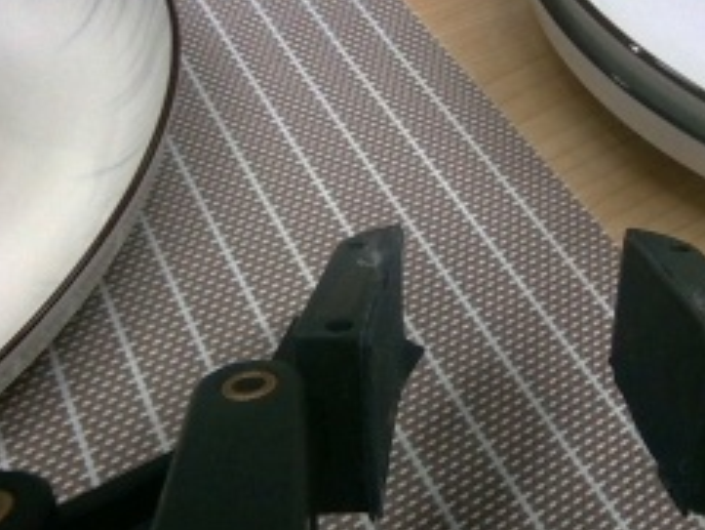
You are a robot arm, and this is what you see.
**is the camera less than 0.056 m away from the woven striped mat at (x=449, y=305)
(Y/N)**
N

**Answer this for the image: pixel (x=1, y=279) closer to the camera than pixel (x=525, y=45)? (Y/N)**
Y

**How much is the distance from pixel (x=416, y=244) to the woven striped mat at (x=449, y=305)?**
~0.017 m

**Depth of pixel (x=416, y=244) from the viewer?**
~0.141 m

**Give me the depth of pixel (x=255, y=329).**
~0.134 m

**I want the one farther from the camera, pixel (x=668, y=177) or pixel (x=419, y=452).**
Pixel (x=668, y=177)

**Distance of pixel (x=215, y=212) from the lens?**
~0.151 m

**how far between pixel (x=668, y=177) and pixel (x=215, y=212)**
~0.108 m

